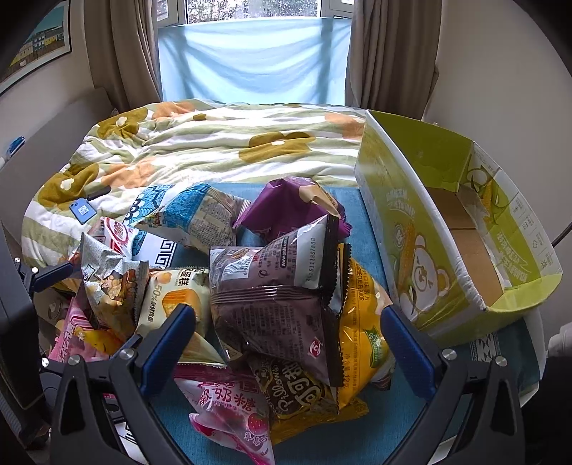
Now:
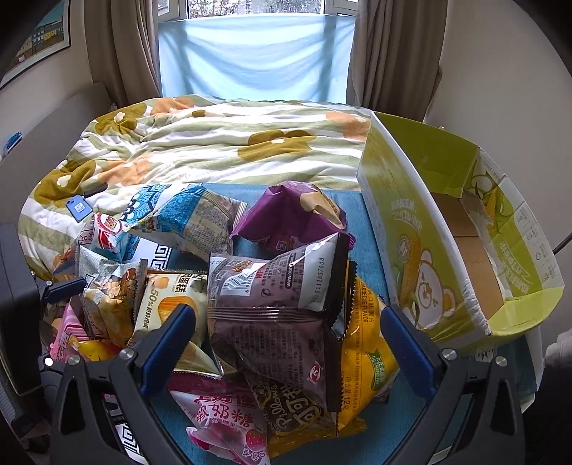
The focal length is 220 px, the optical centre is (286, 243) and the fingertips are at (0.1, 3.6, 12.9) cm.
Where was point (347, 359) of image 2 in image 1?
[345, 336]
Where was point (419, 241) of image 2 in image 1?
[413, 227]
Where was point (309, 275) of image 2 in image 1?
[302, 255]
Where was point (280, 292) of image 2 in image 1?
[276, 271]
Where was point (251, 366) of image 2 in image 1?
[254, 345]
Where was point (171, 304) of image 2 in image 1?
[174, 298]
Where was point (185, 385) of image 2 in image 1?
[189, 373]
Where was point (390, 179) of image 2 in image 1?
[386, 173]
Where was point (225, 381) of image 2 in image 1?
[228, 369]
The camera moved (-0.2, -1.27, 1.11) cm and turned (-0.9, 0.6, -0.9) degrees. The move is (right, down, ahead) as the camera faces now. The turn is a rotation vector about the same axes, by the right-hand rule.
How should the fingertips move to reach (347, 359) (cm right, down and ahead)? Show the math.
In image 1: (345, 336)
Lens distortion: too large to triangulate
Depth ≈ 12.0 cm
Right of the camera ≈ 3.8 cm
Down from the camera ≈ 7.2 cm
From the fingertips = (right, down, depth) − fingertips = (3.8, 7.2, 12.0) − (0.1, 3.6, 12.9) = (3.7, 3.6, -0.9) cm
Between the fingers? no
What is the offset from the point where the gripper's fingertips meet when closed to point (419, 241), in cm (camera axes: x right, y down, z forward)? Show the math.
In image 1: (413, 227)
Lens distortion: too large to triangulate
Depth ≈ 15.7 cm
Right of the camera ≈ 11.0 cm
Down from the camera ≈ -0.2 cm
From the fingertips = (right, down, depth) − fingertips = (11.0, -0.2, 15.7) − (0.1, 3.6, 12.9) = (10.9, -3.8, 2.8) cm
Between the fingers? no
